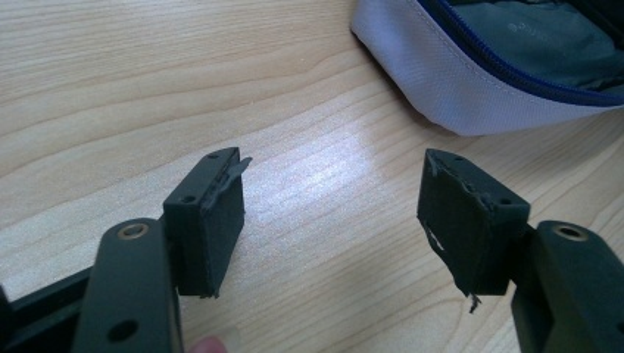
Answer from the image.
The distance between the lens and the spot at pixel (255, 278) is 10.8 cm.
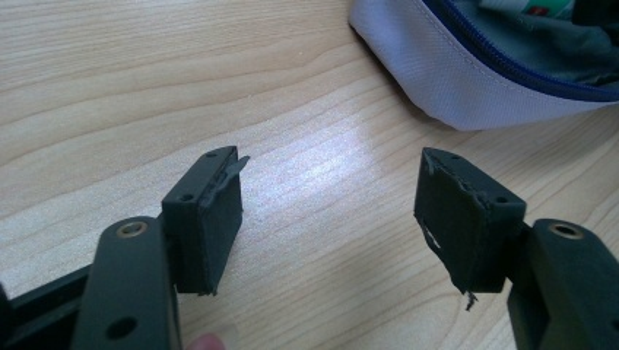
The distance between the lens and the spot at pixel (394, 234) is 12.7 cm.
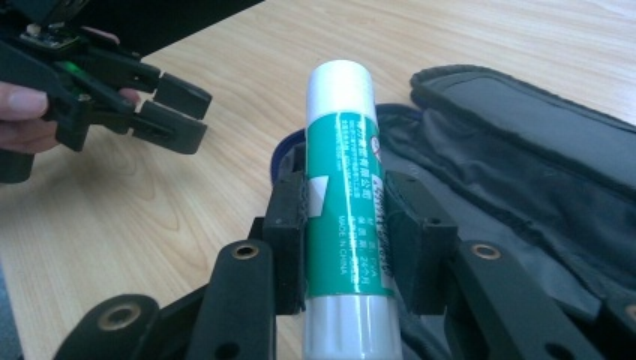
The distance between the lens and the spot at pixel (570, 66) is 28.7 cm.
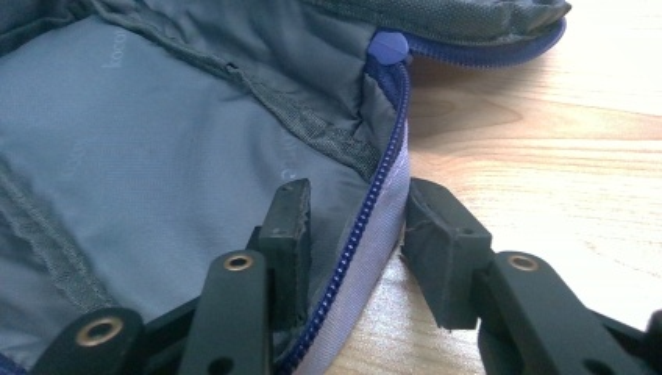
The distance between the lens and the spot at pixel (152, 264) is 9.6 cm.
